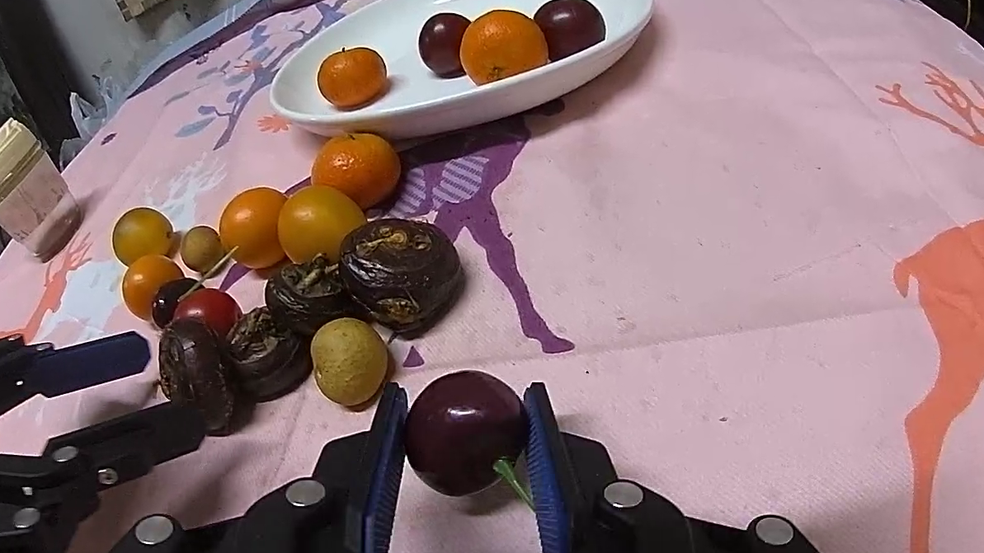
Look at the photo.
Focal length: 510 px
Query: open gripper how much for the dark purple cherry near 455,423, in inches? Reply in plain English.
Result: The true width of the dark purple cherry near 455,423 is 0.9 inches.
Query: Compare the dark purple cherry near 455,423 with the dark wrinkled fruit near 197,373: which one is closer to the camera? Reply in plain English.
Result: Out of the dark purple cherry near 455,423 and the dark wrinkled fruit near 197,373, closest to the camera is the dark purple cherry.
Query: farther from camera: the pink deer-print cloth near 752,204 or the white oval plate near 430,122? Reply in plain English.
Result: Comparing the white oval plate near 430,122 and the pink deer-print cloth near 752,204, the more distant object is the white oval plate.
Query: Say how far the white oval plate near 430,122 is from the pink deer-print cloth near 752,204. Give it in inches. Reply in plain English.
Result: The 3D distance between the white oval plate near 430,122 and the pink deer-print cloth near 752,204 comes to 5.7 inches.
